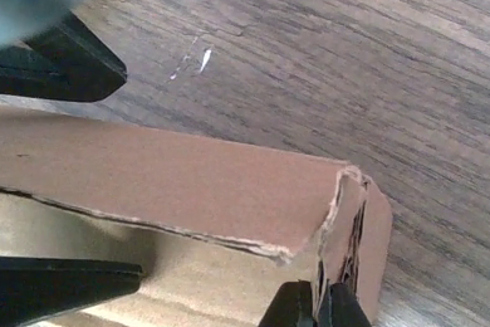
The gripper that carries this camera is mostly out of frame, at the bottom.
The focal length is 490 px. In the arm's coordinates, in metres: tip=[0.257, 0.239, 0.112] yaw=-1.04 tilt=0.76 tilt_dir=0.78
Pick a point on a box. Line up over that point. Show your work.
Box: at (158, 179)
Going straight down, the gripper lands at: (313, 311)
Offset right in the picture ≈ -0.030 m
Offset up in the picture ≈ 0.024 m
Picture right, in the arm's axes = (cos(yaw), sin(yaw)) = (cos(-1.04), sin(-1.04)) = (0.506, -0.862)
Picture up, in the arm's axes = (-sin(yaw), cos(yaw)) = (0.862, 0.506)
Move = offset right × picture right + offset up × picture up = -0.030 × (0.506, -0.862) + 0.024 × (0.862, 0.506) = (0.006, 0.038) m
Goal = tip + move = (0.257, 0.239) + (0.006, 0.038) = (0.263, 0.277) m
Distance to move = √(0.006² + 0.038²) = 0.038 m
Lined up to begin with (within 0.02 m)? 0.038 ≥ 0.02, so no
